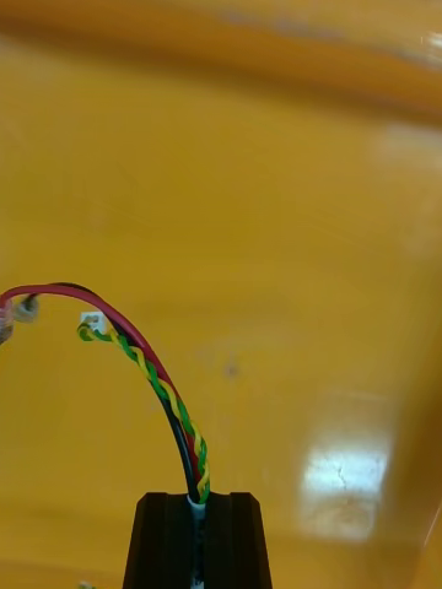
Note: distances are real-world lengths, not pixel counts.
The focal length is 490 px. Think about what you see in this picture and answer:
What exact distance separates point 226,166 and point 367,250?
74 mm

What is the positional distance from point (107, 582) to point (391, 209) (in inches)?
9.58

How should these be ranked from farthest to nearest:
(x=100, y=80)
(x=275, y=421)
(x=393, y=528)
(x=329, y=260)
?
(x=393, y=528)
(x=275, y=421)
(x=329, y=260)
(x=100, y=80)

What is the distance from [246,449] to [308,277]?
94mm

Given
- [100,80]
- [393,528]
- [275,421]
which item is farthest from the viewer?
[393,528]

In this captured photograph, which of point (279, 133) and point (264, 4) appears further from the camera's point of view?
point (279, 133)

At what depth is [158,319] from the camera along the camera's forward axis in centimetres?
22.0

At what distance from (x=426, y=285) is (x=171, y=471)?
154 mm

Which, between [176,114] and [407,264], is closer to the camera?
[176,114]

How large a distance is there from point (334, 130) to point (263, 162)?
32 mm

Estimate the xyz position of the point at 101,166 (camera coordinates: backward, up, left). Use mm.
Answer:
(-195, 53, 49)

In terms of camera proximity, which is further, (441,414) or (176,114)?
(441,414)

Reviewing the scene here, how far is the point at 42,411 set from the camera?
0.230m

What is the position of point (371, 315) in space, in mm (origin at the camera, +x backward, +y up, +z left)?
(-230, -10, -70)

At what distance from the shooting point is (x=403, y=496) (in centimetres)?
26.8

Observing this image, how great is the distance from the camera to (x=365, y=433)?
0.252 meters

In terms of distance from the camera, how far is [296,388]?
239 mm

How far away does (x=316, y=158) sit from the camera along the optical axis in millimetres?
203

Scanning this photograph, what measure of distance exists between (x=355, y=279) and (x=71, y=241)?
0.417 ft

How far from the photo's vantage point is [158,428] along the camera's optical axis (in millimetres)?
239

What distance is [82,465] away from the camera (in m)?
0.242

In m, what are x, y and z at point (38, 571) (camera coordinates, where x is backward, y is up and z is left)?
(-0.261, -0.149, 0.098)

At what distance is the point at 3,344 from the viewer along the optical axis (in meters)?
0.217
